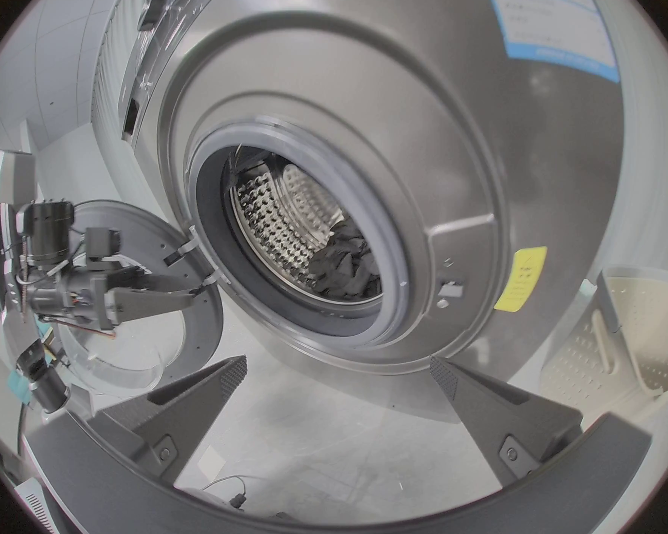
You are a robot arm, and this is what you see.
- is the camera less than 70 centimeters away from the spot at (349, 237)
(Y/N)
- Y
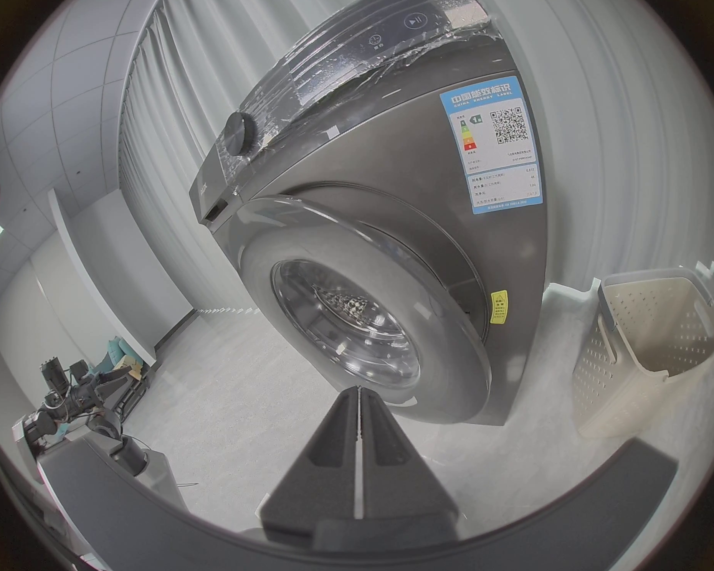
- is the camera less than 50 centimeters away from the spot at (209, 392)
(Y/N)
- N
